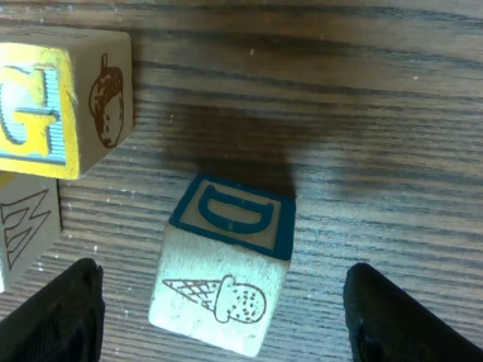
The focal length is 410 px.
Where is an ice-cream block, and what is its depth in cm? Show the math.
Pixel: (228, 247)
Opposite edges: (163, 245), (283, 282)
Size in the image = √((283 - 163)² + (282 - 245)²) = 126 px
True size ≈ 2.8 cm
Depth = focal length · true size / size in the image = 410 · 2.8 / 126 = 9.1 cm
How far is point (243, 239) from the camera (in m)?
0.094
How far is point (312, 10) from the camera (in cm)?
10.1
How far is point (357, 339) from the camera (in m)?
0.087
